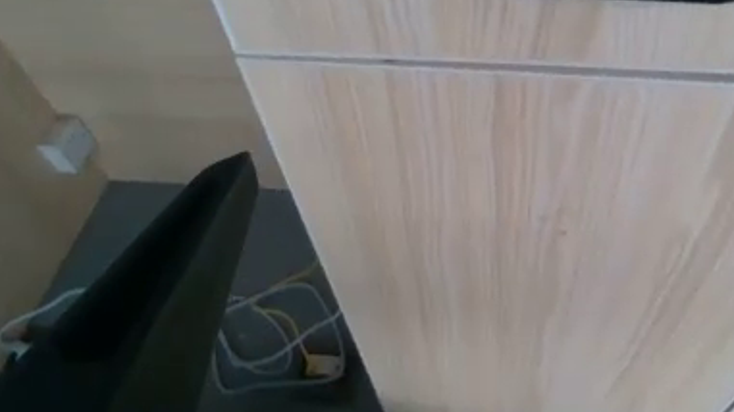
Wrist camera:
[request] What's the straight distance from the point at (519, 47) over to the point at (600, 201)? Measure in centimeters. Use a full sentence.
[reply] Between the point at (519, 47) and the point at (600, 201), the distance is 16.1 centimeters.
[request] Is the point at (368, 153) in excess of 80 centimeters from the lens? Return a boolean.
[reply] false
[request] Which is closer: the point at (103, 33), the point at (600, 201)? Use a full sentence.
[reply] Of the point at (600, 201) and the point at (103, 33), the one nearer the lens is the point at (600, 201).
[request] What's the camera depth reading for the point at (314, 278)? Measure in centimeters. Use a full sentence.
[reply] The estimated depth of the point at (314, 278) from the camera is 123.9 centimeters.
[request] How far is the point at (480, 129) from where the picture was taken? Measure in centimeters. Use a full sentence.
[reply] The estimated depth of the point at (480, 129) from the camera is 41.6 centimeters.
